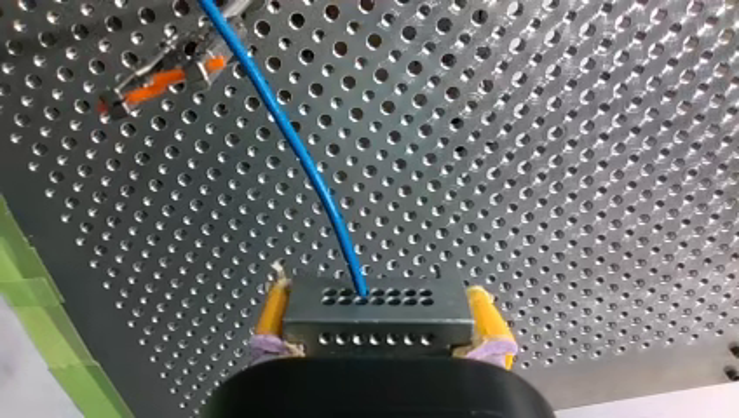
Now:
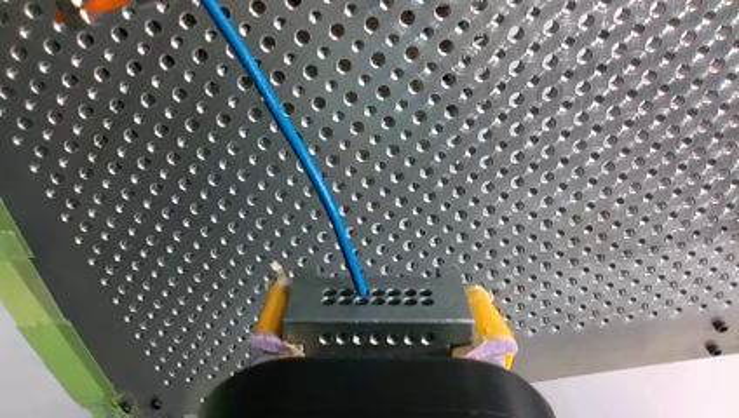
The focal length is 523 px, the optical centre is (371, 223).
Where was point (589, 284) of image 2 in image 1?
[604, 314]
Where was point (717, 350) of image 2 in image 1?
[736, 376]
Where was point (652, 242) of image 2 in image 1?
[664, 271]
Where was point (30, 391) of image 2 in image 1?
out of view
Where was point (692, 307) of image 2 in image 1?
[708, 333]
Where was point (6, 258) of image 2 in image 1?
[37, 303]
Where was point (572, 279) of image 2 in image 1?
[586, 309]
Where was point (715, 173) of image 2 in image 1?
[722, 203]
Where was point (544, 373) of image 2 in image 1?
[563, 402]
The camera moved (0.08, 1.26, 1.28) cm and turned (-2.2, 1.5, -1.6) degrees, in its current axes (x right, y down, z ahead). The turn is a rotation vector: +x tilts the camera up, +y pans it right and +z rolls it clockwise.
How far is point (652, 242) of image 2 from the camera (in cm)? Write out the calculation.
In image 1: (664, 271)
Lens distortion: small
Without the rotation = (664, 271) rotated by (2.2, -1.5, 1.6) degrees = (644, 258)
Parallax in y = 258 - 242 = 16 px
Pixels from centre = 258 - 223 = 35 px
Depth = (focal length * move down - pixels from centre * move ahead) / parallax = (523 * 1.26 - 35 * 1.28) / 16 = (658.98 - 44.8) / 16 = 614.18 / 16 = 38.4 cm
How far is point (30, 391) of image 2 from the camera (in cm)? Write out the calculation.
In image 1: out of view, so can't triangulate
Depth: about 47.4 cm
